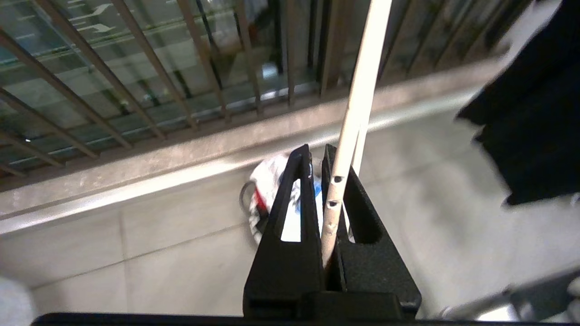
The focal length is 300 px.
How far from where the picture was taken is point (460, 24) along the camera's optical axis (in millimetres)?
1078

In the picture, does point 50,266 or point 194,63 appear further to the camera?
point 50,266

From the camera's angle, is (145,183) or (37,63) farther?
(145,183)

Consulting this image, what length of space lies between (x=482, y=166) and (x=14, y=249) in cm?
224.4

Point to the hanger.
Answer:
(337, 194)

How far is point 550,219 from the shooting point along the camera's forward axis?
1.350 metres

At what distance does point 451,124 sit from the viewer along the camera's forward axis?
1513 mm

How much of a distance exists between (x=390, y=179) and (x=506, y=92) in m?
0.721

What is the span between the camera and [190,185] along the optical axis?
1.415 meters

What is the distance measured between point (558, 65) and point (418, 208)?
2.817 feet

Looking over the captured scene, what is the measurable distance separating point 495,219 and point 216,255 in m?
1.299

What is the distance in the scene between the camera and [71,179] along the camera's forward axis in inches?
45.16

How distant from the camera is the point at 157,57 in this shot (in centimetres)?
81.0

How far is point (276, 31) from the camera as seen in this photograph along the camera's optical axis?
0.874m

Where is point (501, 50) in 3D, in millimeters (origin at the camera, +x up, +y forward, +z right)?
(518, 1294, 945)

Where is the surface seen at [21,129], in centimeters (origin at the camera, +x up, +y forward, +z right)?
(11.8, 91.8, -84.1)

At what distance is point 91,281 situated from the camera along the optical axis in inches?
50.97

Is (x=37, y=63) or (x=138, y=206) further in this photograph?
(x=138, y=206)
